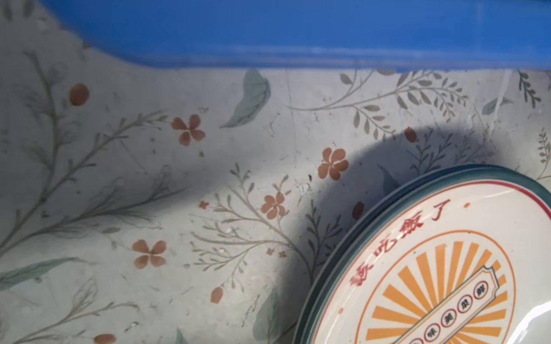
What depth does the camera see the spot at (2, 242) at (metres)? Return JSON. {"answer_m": 0.141}
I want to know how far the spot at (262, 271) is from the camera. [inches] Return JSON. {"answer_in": 6.4}
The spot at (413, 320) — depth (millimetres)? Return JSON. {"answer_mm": 173}
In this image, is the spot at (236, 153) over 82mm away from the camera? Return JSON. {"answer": true}
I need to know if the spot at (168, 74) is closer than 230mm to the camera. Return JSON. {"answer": true}
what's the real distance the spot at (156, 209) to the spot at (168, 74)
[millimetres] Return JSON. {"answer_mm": 54}
